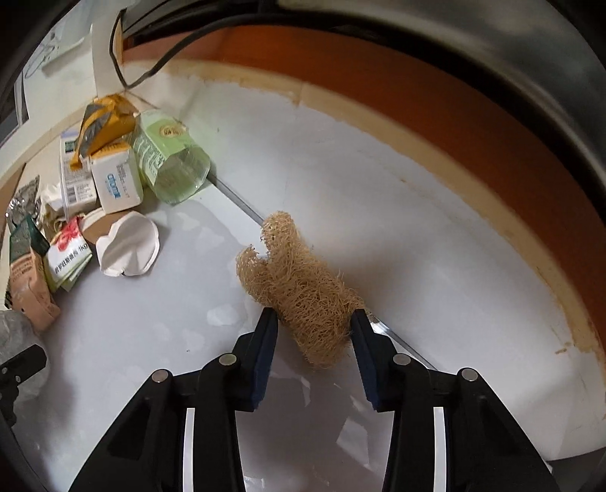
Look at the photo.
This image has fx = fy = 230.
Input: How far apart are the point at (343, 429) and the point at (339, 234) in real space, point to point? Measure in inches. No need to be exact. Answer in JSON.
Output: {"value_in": 5}
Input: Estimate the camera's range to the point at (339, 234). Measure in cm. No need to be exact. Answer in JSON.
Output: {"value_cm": 13}
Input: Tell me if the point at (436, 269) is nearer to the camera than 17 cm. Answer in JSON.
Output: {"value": true}
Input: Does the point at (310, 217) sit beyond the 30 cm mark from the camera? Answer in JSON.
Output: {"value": false}
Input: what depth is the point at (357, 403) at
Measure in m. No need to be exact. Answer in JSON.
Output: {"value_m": 0.13}
